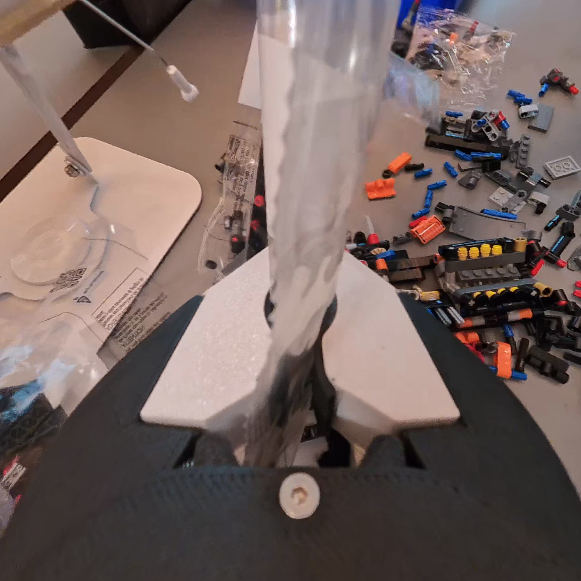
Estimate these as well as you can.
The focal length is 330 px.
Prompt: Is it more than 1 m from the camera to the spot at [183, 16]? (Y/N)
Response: N

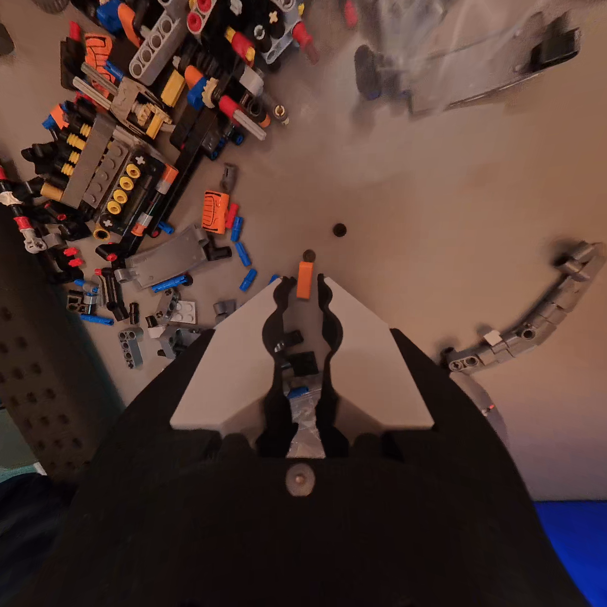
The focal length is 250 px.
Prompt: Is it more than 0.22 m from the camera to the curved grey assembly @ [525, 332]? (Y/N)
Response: N

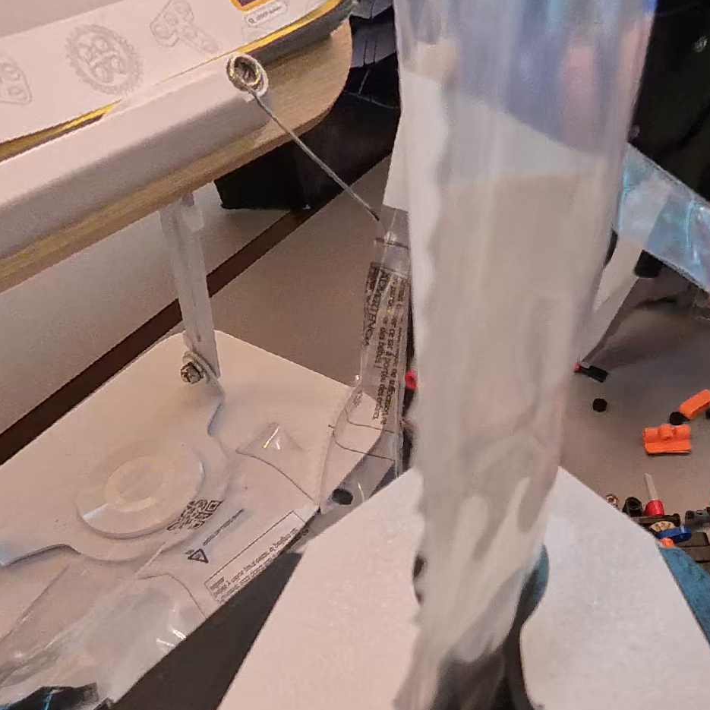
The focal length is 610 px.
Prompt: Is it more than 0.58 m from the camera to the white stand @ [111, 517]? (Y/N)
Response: N

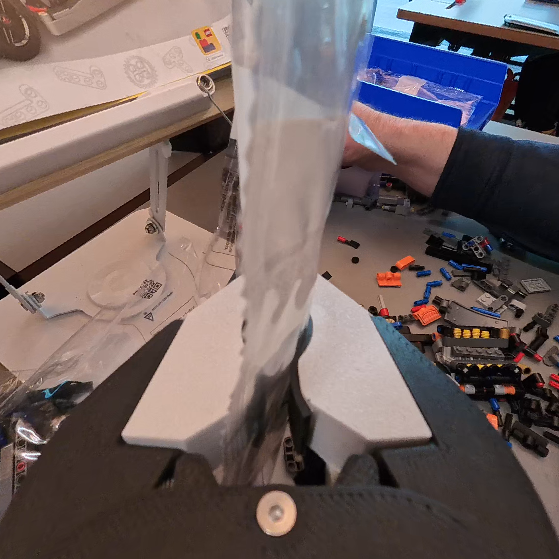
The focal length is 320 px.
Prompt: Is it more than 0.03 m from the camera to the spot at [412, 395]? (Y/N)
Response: Y

